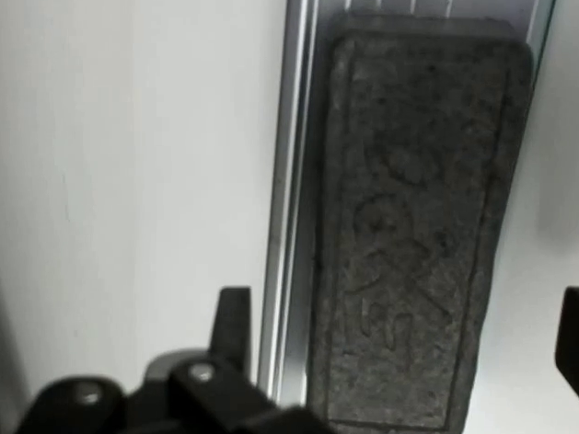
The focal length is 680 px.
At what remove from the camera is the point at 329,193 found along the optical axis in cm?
17.5

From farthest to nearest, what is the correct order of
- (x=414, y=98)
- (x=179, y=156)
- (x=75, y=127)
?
(x=75, y=127) → (x=179, y=156) → (x=414, y=98)

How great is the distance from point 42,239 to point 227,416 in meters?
0.65

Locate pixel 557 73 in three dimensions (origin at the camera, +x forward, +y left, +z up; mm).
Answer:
(192, -75, 40)

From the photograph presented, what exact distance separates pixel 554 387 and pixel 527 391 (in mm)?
10

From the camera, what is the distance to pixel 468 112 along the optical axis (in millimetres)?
167

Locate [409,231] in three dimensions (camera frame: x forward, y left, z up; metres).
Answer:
(0.178, -0.031, -0.004)

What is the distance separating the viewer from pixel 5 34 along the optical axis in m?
0.69

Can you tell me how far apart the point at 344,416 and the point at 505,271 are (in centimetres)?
7.0

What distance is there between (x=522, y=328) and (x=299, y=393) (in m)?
0.07

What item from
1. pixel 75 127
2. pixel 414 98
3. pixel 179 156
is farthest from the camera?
pixel 75 127

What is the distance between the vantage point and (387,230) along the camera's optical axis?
17.8 cm

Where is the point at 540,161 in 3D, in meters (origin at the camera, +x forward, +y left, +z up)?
(0.201, -0.074, 0.016)

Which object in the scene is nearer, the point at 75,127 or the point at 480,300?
the point at 480,300

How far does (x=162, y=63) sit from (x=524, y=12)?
10.14 inches

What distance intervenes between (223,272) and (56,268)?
35.6 centimetres

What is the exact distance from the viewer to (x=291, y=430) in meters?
0.09

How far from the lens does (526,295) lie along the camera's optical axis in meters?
0.21

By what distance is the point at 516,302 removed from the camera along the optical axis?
8.47 inches

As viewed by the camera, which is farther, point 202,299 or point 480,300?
point 202,299

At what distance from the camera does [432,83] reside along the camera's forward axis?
0.540 ft

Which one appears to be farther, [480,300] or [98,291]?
[98,291]

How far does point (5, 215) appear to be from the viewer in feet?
2.74
